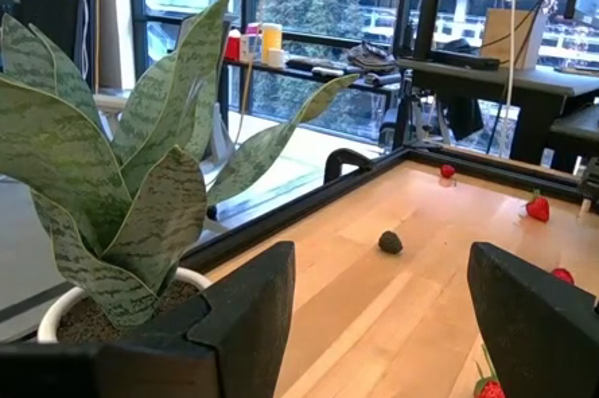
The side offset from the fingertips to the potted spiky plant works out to four inches left.
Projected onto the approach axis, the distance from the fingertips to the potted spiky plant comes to three inches.
